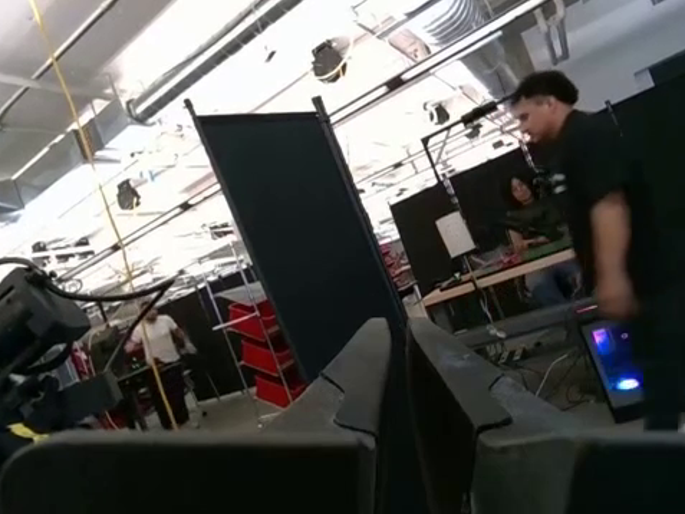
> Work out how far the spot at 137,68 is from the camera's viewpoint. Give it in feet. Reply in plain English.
10.2 feet from the camera.
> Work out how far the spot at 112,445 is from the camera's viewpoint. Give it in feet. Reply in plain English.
0.1 feet from the camera.
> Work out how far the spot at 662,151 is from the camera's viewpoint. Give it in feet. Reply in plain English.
13.5 feet from the camera.
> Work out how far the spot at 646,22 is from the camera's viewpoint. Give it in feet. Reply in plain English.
13.4 feet from the camera.
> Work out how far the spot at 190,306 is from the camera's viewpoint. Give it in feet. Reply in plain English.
15.1 feet from the camera.
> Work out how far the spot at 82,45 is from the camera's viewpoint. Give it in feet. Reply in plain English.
9.0 feet from the camera.
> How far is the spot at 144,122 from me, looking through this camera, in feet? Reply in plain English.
About 11.0 feet from the camera.
